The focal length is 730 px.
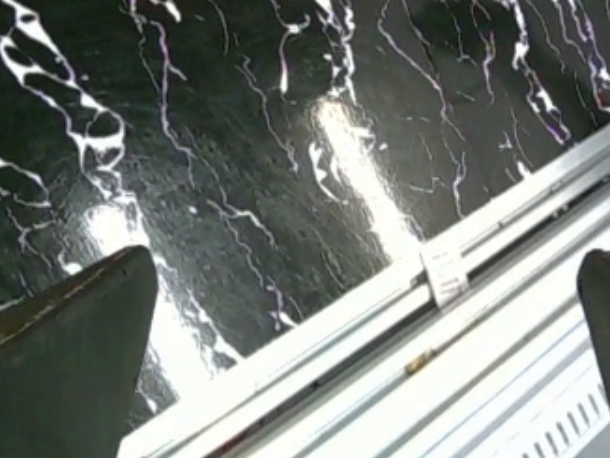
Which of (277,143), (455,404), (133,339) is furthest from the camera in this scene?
(455,404)

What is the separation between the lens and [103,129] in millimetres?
367

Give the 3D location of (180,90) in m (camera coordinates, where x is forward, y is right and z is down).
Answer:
(0.384, -0.064, -0.073)

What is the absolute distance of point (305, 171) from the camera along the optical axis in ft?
1.343

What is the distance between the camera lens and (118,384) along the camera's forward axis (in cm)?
13.3

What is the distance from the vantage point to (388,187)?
1.412 feet

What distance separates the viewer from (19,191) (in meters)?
0.350

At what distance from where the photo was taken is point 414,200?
437 mm

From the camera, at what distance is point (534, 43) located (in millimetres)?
487

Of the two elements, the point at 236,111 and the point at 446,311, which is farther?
the point at 446,311

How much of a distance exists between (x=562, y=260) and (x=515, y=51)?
0.480ft

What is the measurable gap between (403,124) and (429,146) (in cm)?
2.2

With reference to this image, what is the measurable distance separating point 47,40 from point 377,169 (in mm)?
189

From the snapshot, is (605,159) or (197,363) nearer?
(197,363)

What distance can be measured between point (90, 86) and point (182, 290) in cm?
11.1

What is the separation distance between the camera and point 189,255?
380 mm

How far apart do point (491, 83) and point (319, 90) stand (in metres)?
0.127

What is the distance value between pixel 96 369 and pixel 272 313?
0.899 ft

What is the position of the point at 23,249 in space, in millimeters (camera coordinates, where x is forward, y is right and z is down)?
(349, -128, 8)

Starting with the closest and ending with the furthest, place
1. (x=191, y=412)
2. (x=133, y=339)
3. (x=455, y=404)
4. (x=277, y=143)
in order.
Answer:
(x=133, y=339), (x=191, y=412), (x=277, y=143), (x=455, y=404)

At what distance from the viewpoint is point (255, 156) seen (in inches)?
15.68

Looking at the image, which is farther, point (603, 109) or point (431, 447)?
point (603, 109)

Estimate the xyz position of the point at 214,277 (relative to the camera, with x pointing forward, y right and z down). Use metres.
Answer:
(0.384, -0.045, 0.024)
